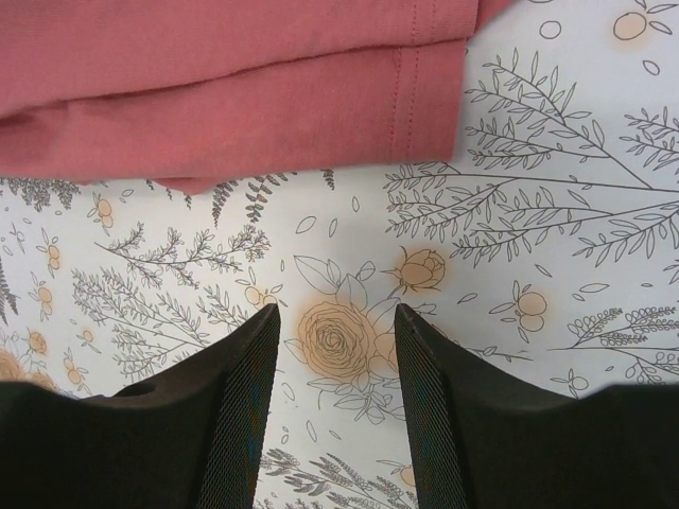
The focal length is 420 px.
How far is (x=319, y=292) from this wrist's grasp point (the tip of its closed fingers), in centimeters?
4.8

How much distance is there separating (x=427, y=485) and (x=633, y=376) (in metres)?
0.107

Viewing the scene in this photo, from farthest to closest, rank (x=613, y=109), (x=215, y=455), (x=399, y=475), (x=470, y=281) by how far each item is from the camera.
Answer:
(x=399, y=475) > (x=470, y=281) > (x=613, y=109) > (x=215, y=455)

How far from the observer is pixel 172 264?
0.227m

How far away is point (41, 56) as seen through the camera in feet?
0.600

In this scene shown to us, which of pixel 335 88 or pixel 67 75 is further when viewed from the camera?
pixel 67 75

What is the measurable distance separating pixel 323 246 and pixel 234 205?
4.9cm

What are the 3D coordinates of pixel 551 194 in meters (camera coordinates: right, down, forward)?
(0.076, -0.023, 0.149)

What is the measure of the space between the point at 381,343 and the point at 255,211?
0.085 m

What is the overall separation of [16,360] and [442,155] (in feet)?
1.138

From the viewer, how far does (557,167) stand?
0.478 feet

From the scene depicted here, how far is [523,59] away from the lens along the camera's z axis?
0.141 meters

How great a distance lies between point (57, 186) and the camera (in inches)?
9.70

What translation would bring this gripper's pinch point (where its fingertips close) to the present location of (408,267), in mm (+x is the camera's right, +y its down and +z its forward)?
(31, -16, 27)

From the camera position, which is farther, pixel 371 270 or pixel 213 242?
pixel 213 242

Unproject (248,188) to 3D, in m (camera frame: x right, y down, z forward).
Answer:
(-0.043, -0.033, 0.196)

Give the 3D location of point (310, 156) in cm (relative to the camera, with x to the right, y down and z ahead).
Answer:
(-1.1, -3.9, 15.7)

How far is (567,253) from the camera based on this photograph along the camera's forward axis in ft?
0.497

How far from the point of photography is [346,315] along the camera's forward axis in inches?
7.62

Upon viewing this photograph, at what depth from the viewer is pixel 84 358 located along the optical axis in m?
0.280

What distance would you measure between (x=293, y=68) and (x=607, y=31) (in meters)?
0.103

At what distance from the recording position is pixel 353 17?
0.137m

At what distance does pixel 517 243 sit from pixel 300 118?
93mm

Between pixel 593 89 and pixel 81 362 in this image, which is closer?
pixel 593 89

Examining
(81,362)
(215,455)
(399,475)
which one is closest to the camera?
(215,455)

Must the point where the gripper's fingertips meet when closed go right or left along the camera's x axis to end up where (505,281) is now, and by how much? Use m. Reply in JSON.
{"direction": "right", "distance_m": 0.066}

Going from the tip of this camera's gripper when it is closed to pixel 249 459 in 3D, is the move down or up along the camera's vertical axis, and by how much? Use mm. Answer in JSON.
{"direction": "down", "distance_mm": 31}
